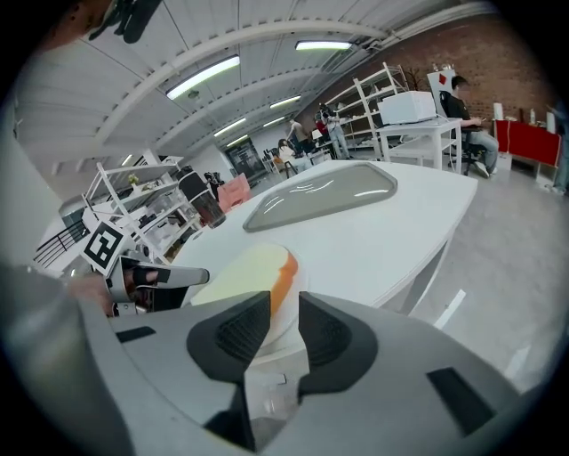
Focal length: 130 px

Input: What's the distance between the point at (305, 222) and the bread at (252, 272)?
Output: 14.3 centimetres
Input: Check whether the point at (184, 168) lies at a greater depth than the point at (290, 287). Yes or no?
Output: yes
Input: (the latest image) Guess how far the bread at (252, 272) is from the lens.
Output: 15.3 centimetres
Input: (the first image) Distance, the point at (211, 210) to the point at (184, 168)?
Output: 18.1 centimetres
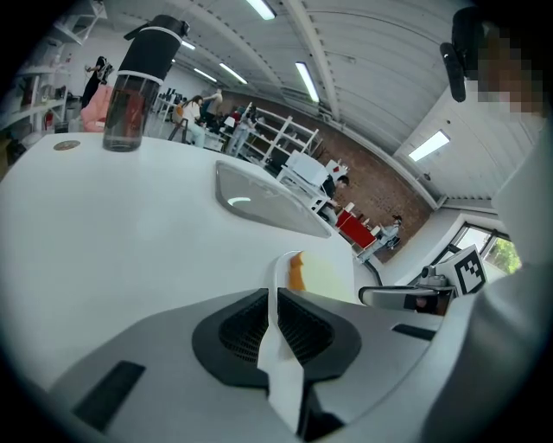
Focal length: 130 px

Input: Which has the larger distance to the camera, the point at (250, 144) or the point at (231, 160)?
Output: the point at (250, 144)
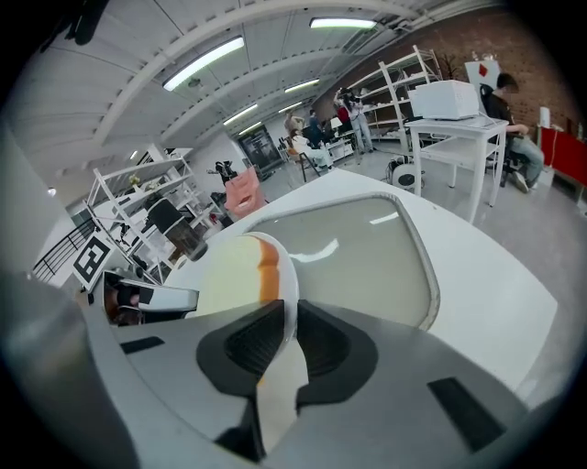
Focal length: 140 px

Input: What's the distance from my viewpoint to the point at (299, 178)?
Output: 330.3 centimetres
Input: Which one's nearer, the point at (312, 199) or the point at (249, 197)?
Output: the point at (312, 199)
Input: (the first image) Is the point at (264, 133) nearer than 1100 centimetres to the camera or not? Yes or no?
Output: yes
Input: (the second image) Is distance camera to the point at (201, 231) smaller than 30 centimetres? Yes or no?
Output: yes
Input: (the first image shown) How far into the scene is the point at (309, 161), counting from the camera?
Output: 293.9 centimetres
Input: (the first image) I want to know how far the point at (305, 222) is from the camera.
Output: 25.6 centimetres
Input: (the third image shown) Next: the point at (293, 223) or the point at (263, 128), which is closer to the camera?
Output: the point at (293, 223)
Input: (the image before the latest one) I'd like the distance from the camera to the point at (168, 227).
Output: 11.9 centimetres
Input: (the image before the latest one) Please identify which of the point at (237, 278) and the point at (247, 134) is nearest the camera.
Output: the point at (237, 278)
